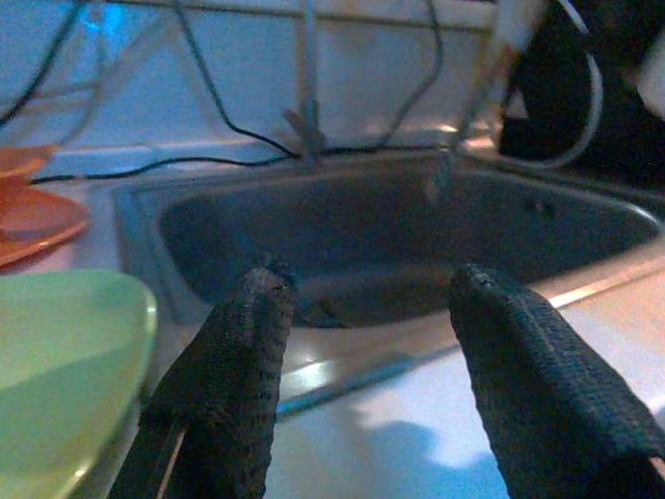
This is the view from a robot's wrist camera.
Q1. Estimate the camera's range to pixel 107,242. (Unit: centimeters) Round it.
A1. 34 cm, roughly.

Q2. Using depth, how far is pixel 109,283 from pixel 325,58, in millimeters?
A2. I get 492 mm.

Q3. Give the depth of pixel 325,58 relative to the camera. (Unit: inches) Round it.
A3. That's 24 in.

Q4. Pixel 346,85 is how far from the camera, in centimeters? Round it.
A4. About 64 cm.

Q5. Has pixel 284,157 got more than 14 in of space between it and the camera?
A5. Yes.

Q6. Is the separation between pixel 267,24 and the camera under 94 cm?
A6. Yes.

